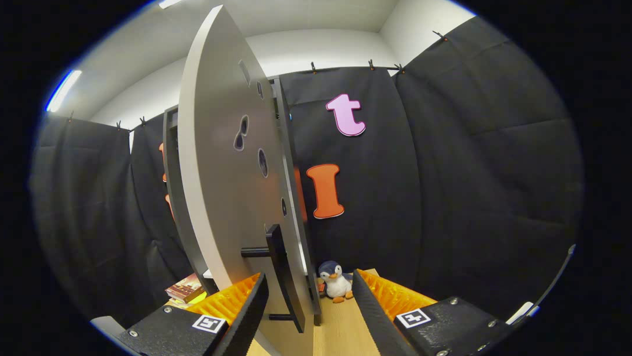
Operator: Of pixel column 470, row 228 and pixel column 432, row 198, which is a longer way from the camera?
Options: pixel column 432, row 198 | pixel column 470, row 228
Robot: pixel column 432, row 198
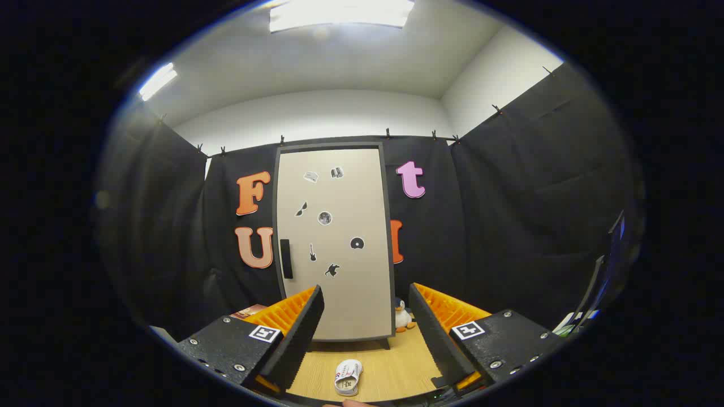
Operator: Of pixel column 234, row 280 and the dark handle at column 286, row 258, which is a longer way from the camera?
Options: pixel column 234, row 280 | the dark handle at column 286, row 258
Robot: pixel column 234, row 280
